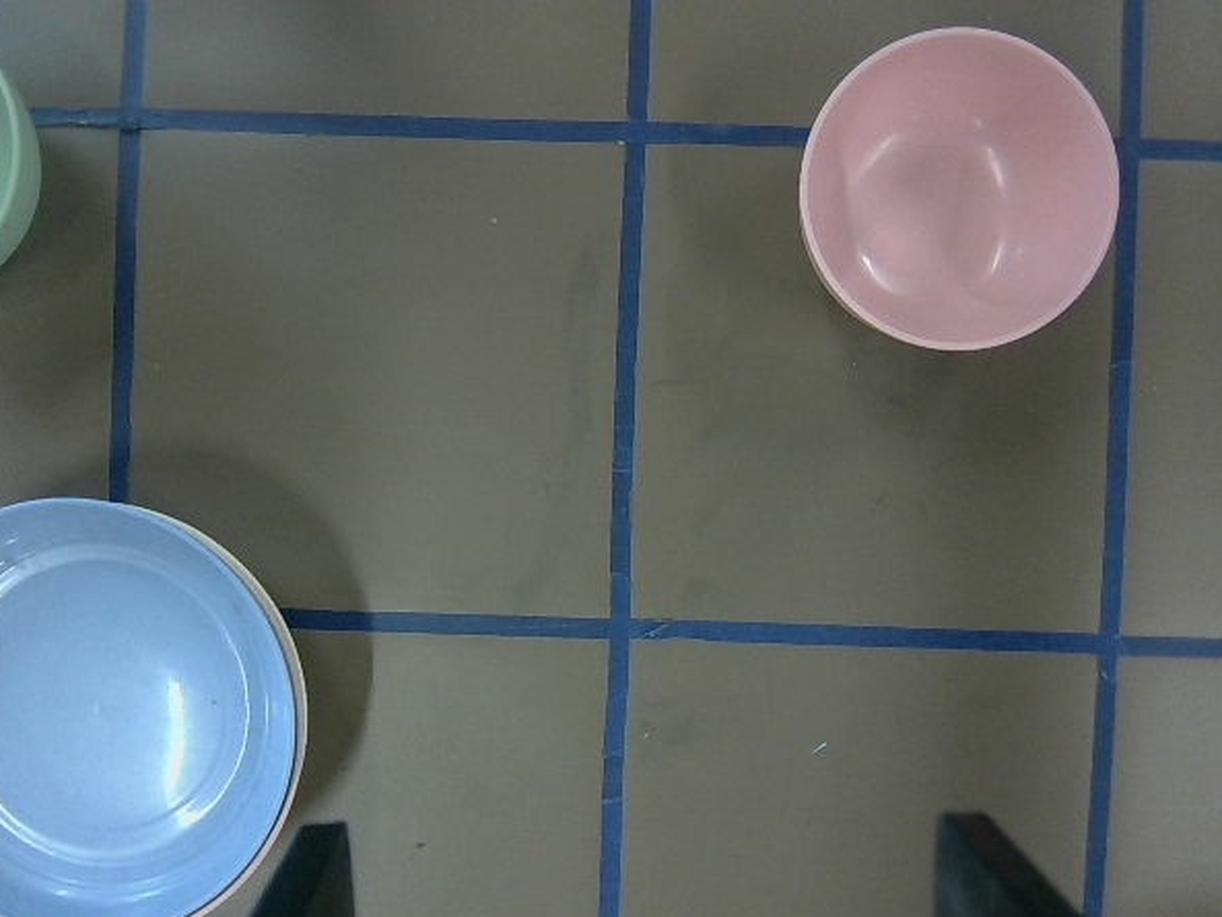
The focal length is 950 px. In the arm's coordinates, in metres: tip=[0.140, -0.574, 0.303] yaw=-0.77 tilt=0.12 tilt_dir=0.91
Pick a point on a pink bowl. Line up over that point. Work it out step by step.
Pink bowl: at (959, 165)
Spot straight below the gripper: (604, 632)
Gap right in the image ~ 0.171 m
Gap up in the image ~ 0.219 m
Image right, in the arm's axes = (cos(yaw), sin(yaw)) = (cos(-0.77), sin(-0.77)) = (0.718, -0.696)
Image up, in the arm's axes = (-sin(yaw), cos(yaw)) = (0.696, 0.718)
Move = gap right * image right + gap up * image up = 0.171 * (0.718, -0.696) + 0.219 * (0.696, 0.718) = (0.275, 0.038) m
New position = tip + move = (0.140, -0.574) + (0.275, 0.038) = (0.415, -0.536) m
Distance to move = sqrt(0.275**2 + 0.038**2) = 0.278 m
Lined up before the move (within 0.02 m)? 0.278 >= 0.02, so no
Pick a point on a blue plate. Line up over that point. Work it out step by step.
Blue plate: at (106, 705)
Spot straight below the gripper: (604, 632)
Gap right in the image ~ -0.244 m
Gap up in the image ~ -0.031 m
Image right, in the arm's axes = (cos(yaw), sin(yaw)) = (cos(-0.77), sin(-0.77)) = (0.718, -0.696)
Image up, in the arm's axes = (-sin(yaw), cos(yaw)) = (0.696, 0.718)
Move = gap right * image right + gap up * image up = -0.244 * (0.718, -0.696) + (-0.031) * (0.696, 0.718) = (-0.197, 0.148) m
New position = tip + move = (0.140, -0.574) + (-0.197, 0.148) = (-0.057, -0.426) m
Distance to move = sqrt((-0.197)**2 + 0.148**2) = 0.246 m
Lined up before the move (within 0.02 m)? 0.246 >= 0.02, so no
